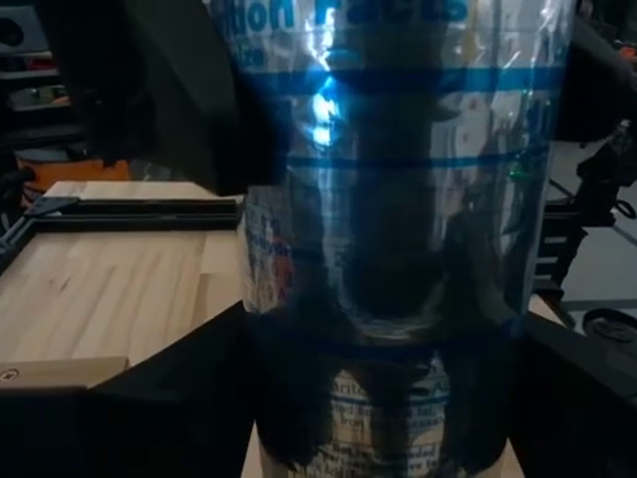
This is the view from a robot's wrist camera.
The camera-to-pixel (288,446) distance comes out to 81 mm.
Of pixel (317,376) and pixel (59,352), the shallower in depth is pixel (317,376).
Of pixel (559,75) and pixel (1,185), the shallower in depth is pixel (559,75).
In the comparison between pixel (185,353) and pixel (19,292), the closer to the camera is pixel (185,353).
